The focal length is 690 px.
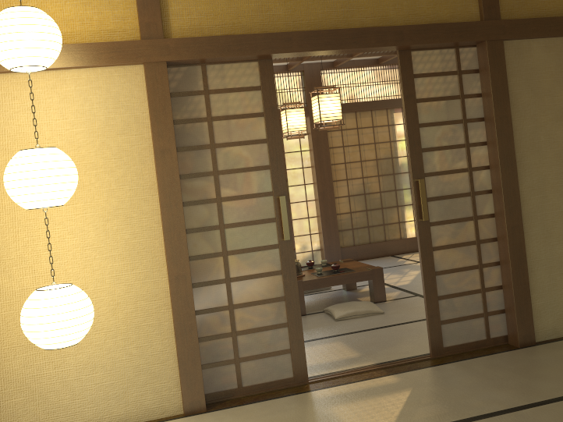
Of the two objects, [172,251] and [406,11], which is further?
[406,11]

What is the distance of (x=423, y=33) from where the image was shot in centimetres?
474

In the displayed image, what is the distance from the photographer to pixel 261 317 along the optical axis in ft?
15.5

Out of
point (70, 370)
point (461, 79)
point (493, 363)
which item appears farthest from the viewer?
point (461, 79)

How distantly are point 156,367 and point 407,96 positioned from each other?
253 cm

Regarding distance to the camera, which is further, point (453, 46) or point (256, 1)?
point (453, 46)

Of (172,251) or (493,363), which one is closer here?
(172,251)

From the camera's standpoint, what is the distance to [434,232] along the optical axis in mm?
5020

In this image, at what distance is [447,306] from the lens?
506 centimetres

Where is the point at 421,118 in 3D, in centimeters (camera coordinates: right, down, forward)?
(102, -67, 497)

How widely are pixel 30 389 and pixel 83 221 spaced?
1047mm

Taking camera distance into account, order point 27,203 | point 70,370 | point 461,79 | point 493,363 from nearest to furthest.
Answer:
point 27,203 < point 70,370 < point 493,363 < point 461,79

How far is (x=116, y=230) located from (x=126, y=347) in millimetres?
732

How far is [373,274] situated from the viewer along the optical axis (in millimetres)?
7126

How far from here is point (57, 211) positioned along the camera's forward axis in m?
4.25

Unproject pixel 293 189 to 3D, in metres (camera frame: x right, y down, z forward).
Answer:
(0.18, -0.33, 10.27)

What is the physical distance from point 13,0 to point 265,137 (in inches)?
69.8

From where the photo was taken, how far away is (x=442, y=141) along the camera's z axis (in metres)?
5.02

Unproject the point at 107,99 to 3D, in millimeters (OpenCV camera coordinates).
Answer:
(-1079, -695, 4305)

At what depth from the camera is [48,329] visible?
3454mm

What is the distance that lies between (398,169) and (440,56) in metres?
5.62

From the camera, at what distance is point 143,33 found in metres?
4.30

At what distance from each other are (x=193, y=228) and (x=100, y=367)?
1036 mm
